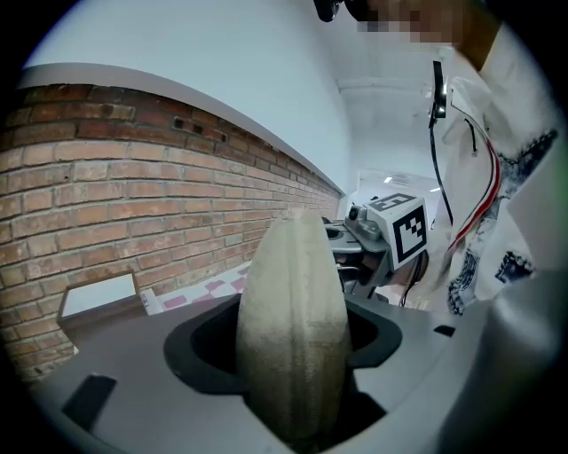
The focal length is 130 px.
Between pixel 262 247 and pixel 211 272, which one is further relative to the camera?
pixel 211 272

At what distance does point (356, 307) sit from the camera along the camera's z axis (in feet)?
0.253

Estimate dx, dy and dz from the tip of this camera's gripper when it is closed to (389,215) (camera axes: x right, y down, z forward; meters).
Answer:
(0.101, -0.068, 0.007)

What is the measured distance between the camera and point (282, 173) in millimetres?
884

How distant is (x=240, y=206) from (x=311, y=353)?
2.158ft

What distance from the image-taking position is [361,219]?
0.544 ft

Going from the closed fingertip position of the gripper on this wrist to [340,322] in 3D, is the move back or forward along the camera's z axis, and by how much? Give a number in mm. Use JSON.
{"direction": "back", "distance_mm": 37}

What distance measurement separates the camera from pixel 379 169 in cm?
235.1

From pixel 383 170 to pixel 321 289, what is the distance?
3.329 metres

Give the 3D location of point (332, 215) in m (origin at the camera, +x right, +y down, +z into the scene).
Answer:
(0.971, -0.277, 2.555)

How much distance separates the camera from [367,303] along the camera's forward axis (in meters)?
0.077

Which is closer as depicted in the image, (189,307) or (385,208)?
(189,307)

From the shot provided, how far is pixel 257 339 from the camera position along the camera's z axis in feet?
0.229

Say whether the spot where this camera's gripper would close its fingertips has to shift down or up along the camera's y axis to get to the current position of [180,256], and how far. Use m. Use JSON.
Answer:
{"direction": "down", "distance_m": 0.049}

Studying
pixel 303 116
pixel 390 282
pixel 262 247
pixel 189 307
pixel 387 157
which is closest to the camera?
pixel 189 307

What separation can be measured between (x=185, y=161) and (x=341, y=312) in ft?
1.875

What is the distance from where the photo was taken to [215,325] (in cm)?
6.8

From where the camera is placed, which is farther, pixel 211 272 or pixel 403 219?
pixel 211 272

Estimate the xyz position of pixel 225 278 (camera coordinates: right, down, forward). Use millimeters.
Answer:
(-265, 227, 573)

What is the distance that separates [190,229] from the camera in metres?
0.455

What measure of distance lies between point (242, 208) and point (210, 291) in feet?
1.345

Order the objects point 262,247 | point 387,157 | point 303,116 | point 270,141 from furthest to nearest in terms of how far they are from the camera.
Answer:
point 387,157, point 303,116, point 270,141, point 262,247

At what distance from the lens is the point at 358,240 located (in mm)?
146

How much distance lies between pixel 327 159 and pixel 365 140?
2.149 meters

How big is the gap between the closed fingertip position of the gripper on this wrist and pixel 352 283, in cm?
10.4

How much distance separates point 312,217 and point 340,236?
70 millimetres

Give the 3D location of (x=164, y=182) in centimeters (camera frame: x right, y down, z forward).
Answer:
(-38.7, -15.6, 34.0)
